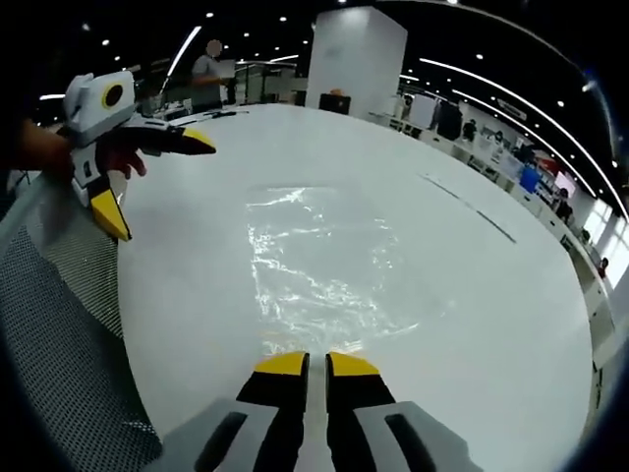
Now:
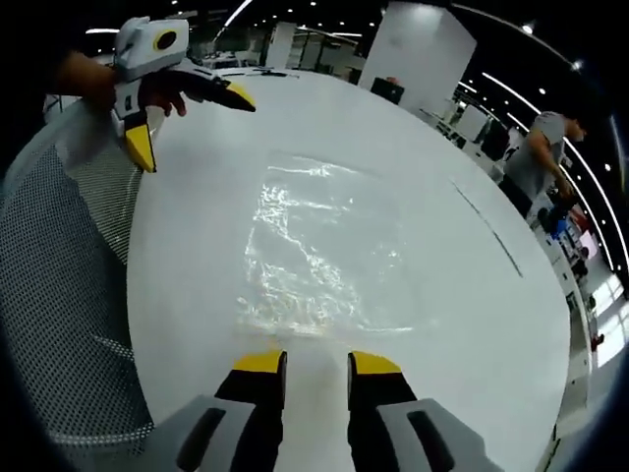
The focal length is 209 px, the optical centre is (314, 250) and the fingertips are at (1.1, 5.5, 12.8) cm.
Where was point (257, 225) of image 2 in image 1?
[253, 266]
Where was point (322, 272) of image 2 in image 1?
[336, 292]
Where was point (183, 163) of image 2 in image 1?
[157, 223]
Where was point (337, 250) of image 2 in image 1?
[335, 267]
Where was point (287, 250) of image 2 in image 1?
[293, 280]
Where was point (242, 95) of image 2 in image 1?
[199, 139]
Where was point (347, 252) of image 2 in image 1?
[345, 266]
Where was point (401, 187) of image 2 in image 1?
[377, 192]
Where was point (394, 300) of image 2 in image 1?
[408, 297]
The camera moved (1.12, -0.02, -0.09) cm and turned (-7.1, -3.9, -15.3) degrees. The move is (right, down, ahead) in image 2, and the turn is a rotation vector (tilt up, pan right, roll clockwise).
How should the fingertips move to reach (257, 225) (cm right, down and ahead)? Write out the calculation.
Same point in image 1: (253, 266)
Lens distortion: small
Corrected for the turn = (253, 266) rotated by (7.1, 3.9, 15.3) degrees = (269, 226)
Disparity in x = 269 - 257 = 12 px
Pixels from centre = 269 - 314 = -45 px
Depth = (focal length * move right - pixels from centre * move ahead) / disparity = (209 * 1.12 - (-45) * (-0.09)) / 12 = (234.08 - 4.05) / 12 = 230.03 / 12 = 19.2 cm
Right of the camera ≈ -5.4 cm
Down from the camera ≈ -2.3 cm
From the fingertips = (right, down, depth) - fingertips = (-5.4, -2.3, 19.2) - (1.1, 5.5, 12.8) = (-6.5, -7.8, 6.4) cm
Between the fingers? no
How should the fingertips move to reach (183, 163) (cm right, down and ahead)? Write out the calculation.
Same point in image 1: (157, 223)
Lens distortion: too large to triangulate
Depth ≈ 21.6 cm
Right of the camera ≈ -17.1 cm
Down from the camera ≈ -11.3 cm
From the fingertips = (right, down, depth) - fingertips = (-17.1, -11.3, 21.6) - (1.1, 5.5, 12.8) = (-18.2, -16.8, 8.8) cm
Between the fingers? no
